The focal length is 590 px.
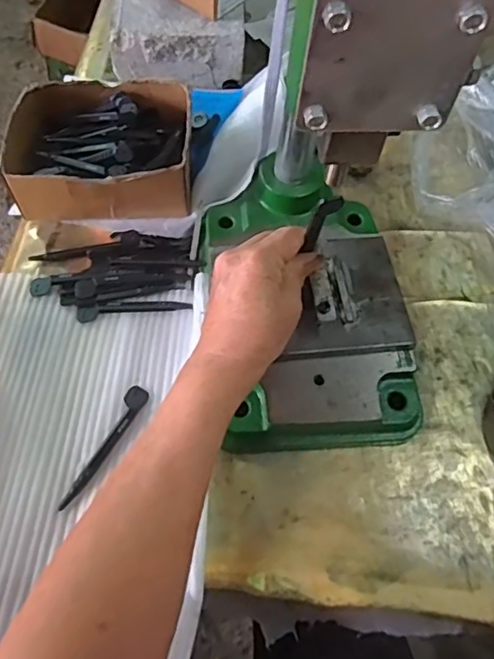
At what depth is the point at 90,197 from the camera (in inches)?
19.84

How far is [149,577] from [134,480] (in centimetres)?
4.5

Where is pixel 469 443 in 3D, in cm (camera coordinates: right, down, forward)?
(16.9, 8.3, 47.7)

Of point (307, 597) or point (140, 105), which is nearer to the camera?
point (307, 597)

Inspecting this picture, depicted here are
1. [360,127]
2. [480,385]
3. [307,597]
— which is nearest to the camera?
[360,127]

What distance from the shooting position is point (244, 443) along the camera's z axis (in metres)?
0.447

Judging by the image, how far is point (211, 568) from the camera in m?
0.422

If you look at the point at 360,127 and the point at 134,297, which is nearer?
the point at 360,127

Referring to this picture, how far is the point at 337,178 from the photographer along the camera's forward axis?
0.337 meters

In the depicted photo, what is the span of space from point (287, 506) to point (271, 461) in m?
0.032

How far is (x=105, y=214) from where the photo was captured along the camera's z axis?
53.1 cm

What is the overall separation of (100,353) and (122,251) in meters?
0.098

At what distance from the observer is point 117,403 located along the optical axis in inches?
18.44

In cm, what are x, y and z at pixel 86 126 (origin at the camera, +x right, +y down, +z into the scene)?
(-15.7, -19.8, 54.1)

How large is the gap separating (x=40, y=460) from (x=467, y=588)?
30.7 cm

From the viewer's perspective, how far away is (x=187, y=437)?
34.0 centimetres

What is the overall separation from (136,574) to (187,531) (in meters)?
0.037

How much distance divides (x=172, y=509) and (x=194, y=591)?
9.9cm

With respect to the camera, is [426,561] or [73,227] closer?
[426,561]

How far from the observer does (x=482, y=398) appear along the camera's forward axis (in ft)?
1.609

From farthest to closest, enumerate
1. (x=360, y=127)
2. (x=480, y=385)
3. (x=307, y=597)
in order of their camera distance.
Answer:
(x=480, y=385) > (x=307, y=597) > (x=360, y=127)

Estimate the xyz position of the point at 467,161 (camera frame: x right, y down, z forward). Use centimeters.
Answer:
(23.1, -17.8, 60.1)

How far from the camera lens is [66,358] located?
483 millimetres
